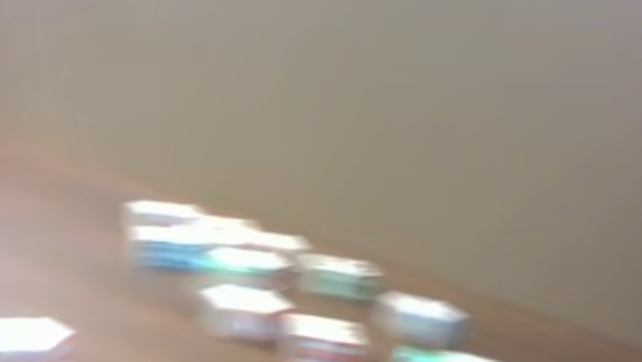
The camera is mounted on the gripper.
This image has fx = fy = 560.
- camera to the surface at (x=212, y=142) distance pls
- 0.703 m.
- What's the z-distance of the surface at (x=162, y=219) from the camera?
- 0.596 m.
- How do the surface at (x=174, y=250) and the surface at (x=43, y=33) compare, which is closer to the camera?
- The surface at (x=174, y=250).
